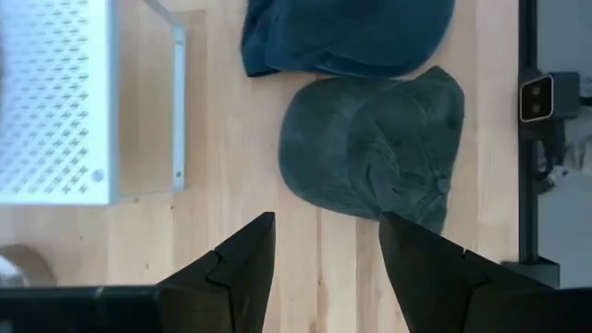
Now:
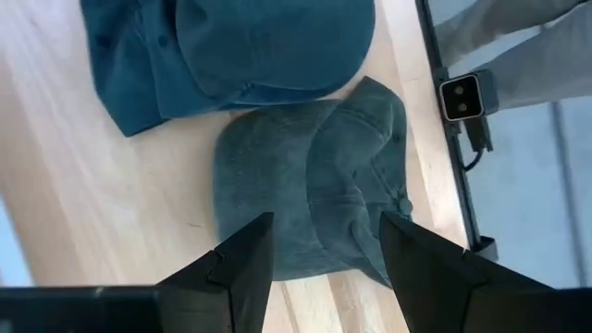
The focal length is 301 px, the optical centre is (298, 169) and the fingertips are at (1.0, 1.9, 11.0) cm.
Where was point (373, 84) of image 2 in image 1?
[438, 72]
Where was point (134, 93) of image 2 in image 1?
[257, 50]
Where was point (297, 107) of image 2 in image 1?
[368, 81]
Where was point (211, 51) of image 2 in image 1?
[296, 23]
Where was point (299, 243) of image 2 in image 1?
[333, 175]
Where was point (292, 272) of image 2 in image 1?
[325, 201]
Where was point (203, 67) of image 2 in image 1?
[290, 34]
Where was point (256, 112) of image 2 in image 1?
[335, 79]
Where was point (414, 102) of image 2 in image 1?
[489, 98]
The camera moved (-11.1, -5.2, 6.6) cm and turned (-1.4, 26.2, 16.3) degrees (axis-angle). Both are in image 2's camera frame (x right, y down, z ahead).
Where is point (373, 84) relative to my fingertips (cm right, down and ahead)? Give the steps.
In image 1: (438, 72)
Lens distortion: small
Without the rotation = (438, 72) rotated by (1.4, -26.2, -16.3) degrees = (263, 57)
Parallax in x = 263 - 373 = -110 px
Pixels from centre = 263 - 298 = -35 px
Depth = (focal length * move right - pixels from centre * move ahead) / parallax = (301 * (-11.1) - (-35) * 6.6) / (-110) = (-3341.1 - (-231)) / (-110) = -3110.1 / (-110) = 28.3 cm
Right of the camera = (x - centre x) * depth / focal length = (373 - 298) * 28.3 / 301 = 7.1 cm
Down from the camera = (y - centre y) * depth / focal length = (84 - 169) * 28.3 / 301 = -8.0 cm
From the fingertips = (right, down, depth) - fingertips = (7.1, -8.0, 28.3) - (1.0, 1.9, 11.0) = (6.1, -9.9, 17.3) cm
If I closed now, would that point be between the fingertips? no
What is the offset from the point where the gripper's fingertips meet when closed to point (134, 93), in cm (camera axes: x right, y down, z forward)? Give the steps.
In image 1: (257, 50)
Lens distortion: small
Without the rotation = (257, 50) rotated by (1.4, -26.2, -16.3) degrees = (51, 56)
Parallax in x = 51 - 134 = -83 px
Pixels from centre = 51 - 298 = -247 px
Depth = (focal length * move right - pixels from centre * move ahead) / parallax = (301 * (-11.1) - (-247) * 6.6) / (-83) = (-3341.1 - (-1630.2)) / (-83) = -1710.9 / (-83) = 20.6 cm
Right of the camera = (x - centre x) * depth / focal length = (134 - 298) * 20.6 / 301 = -11.2 cm
Down from the camera = (y - centre y) * depth / focal length = (93 - 169) * 20.6 / 301 = -5.2 cm
From the fingertips = (right, down, depth) - fingertips = (-11.2, -5.2, 20.6) - (1.0, 1.9, 11.0) = (-12.2, -7.1, 9.6) cm
If I closed now, would that point be between the fingertips? no
